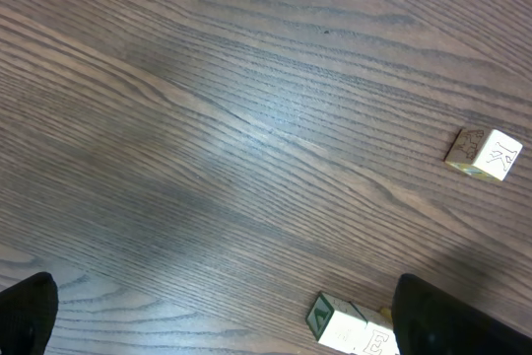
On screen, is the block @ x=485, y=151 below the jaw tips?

no

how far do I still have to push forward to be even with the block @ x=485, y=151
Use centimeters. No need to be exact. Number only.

15

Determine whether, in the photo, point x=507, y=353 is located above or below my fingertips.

below

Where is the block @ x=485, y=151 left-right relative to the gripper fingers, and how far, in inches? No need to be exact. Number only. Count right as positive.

+8

